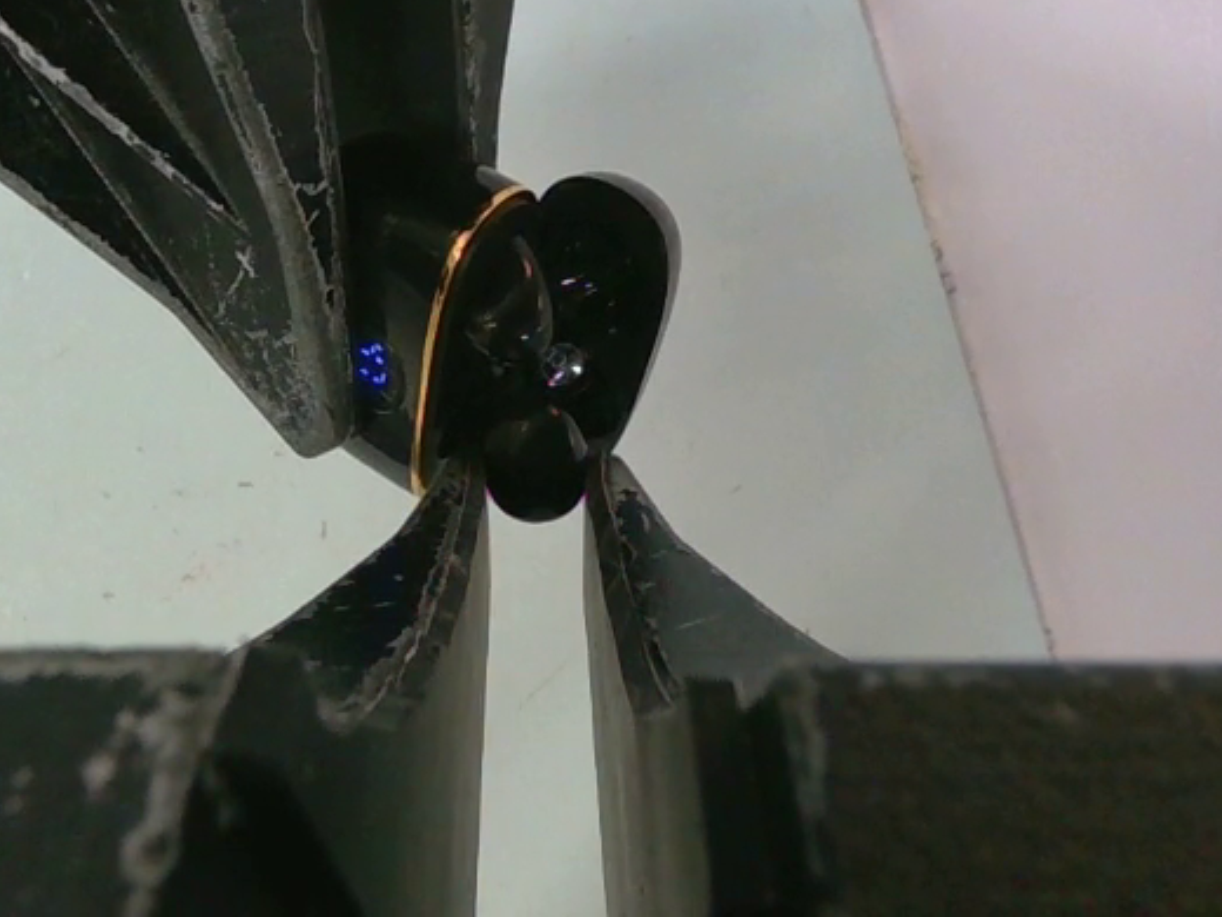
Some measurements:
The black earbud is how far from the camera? Approximately 13.8 cm
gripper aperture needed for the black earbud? Approximately 1.4 cm
